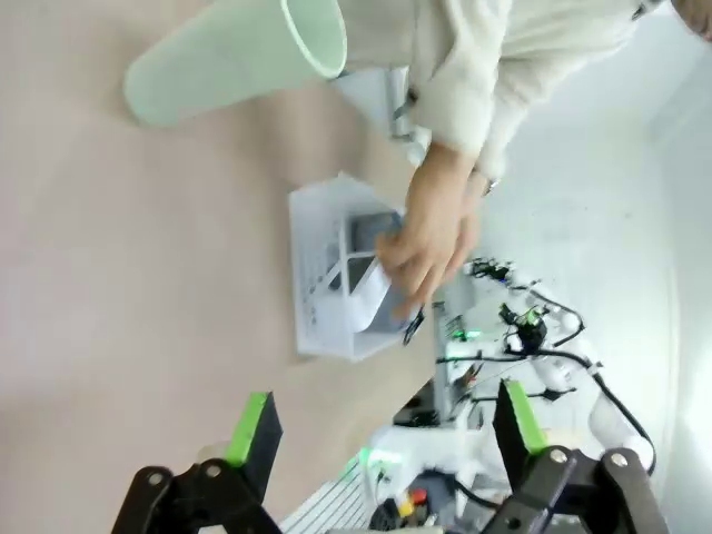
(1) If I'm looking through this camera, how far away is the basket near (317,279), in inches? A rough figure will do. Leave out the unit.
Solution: 18
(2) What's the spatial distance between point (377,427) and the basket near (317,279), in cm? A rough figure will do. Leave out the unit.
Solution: 35
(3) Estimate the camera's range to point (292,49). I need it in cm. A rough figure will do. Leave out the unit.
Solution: 20
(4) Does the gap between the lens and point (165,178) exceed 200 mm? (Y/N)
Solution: Y
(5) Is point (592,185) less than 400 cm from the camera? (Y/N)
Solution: Y
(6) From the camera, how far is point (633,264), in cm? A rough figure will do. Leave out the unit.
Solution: 281
